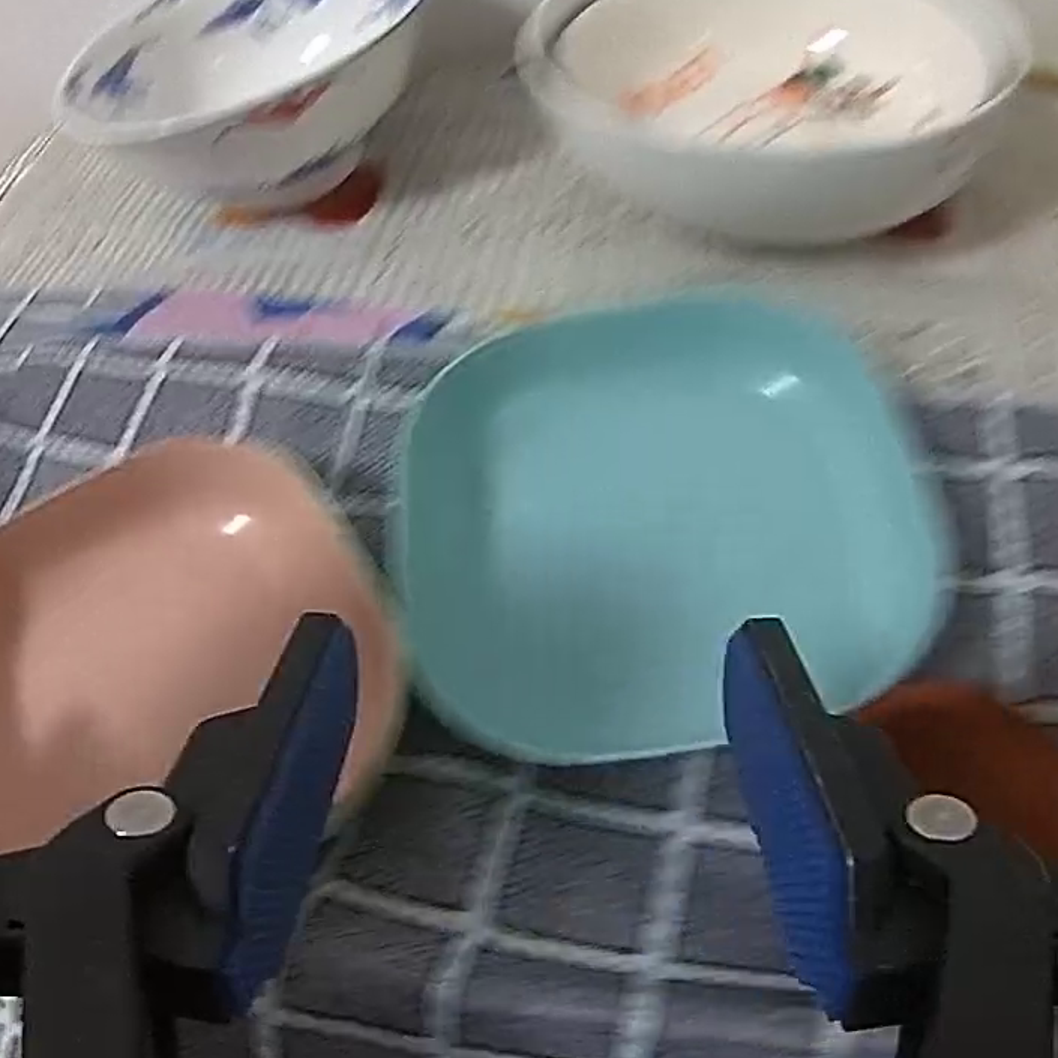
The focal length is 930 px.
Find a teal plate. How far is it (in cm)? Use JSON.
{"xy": [617, 482], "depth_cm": 27.9}
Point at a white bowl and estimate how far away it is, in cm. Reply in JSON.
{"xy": [767, 89], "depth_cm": 39.7}
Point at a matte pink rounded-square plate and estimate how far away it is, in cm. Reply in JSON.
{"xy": [134, 604], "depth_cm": 26.7}
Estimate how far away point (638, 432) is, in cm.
28.7
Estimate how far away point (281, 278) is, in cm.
37.9
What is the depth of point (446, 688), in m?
0.22
